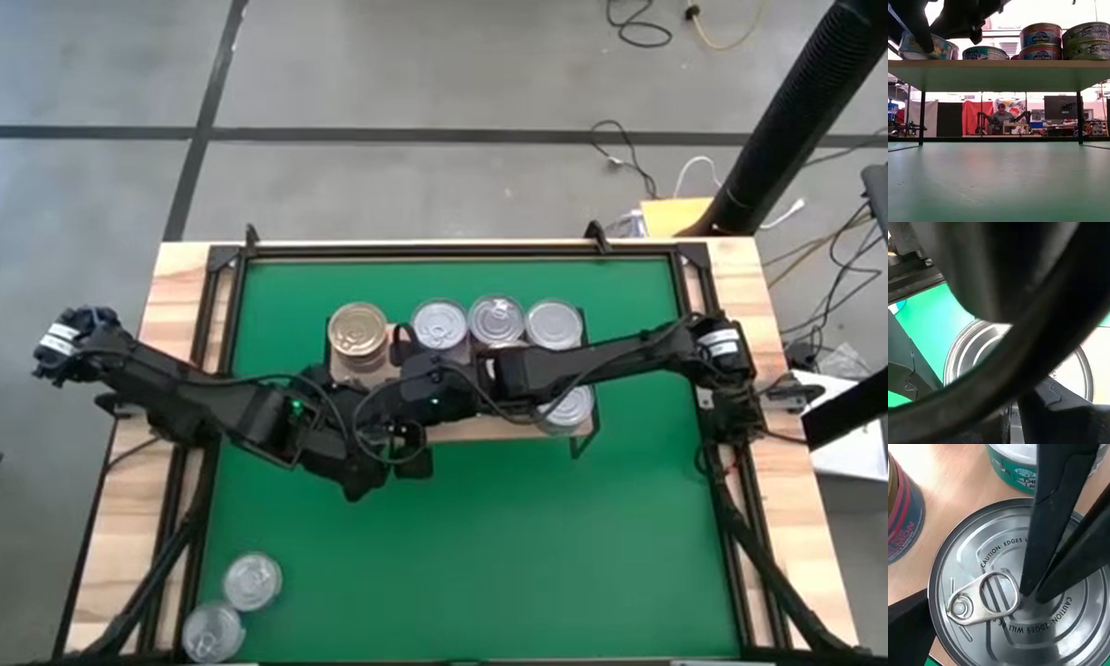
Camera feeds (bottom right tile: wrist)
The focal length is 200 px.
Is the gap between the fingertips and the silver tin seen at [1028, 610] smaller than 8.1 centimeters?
yes
